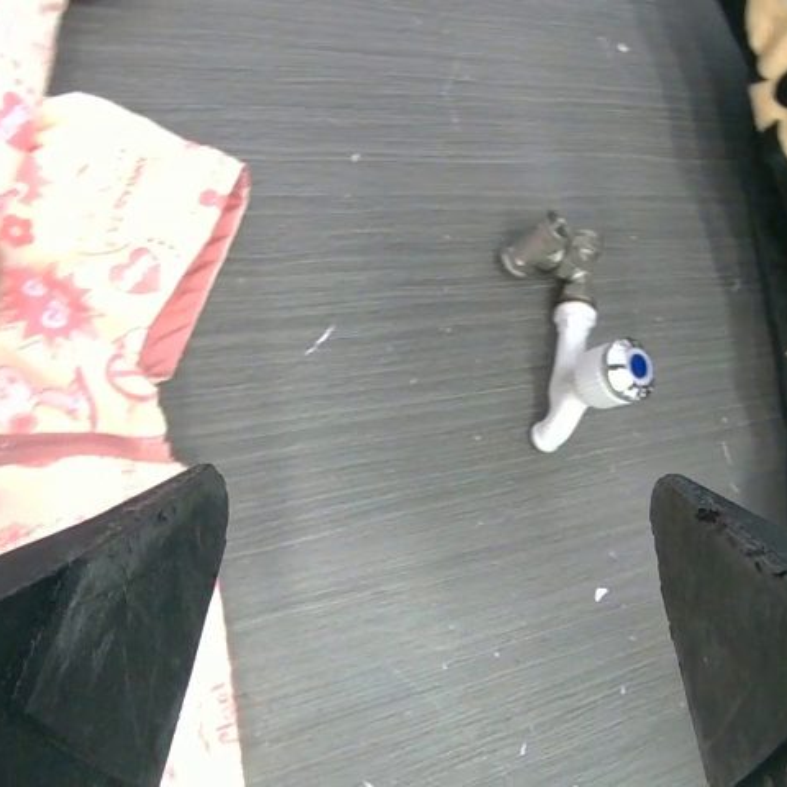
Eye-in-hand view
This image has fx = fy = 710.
The gripper needs to line up with the dark grey metal fitting at [533, 253]; what side-to-side move does that take (cm)?
right by 6 centimeters

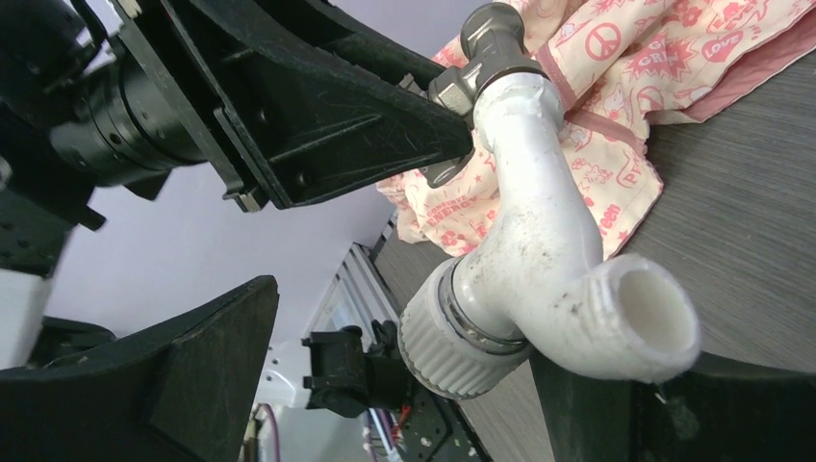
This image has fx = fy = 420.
The gripper needs to line up with the faucet; what side-to-side move does that take (cm)?
right by 3 centimeters

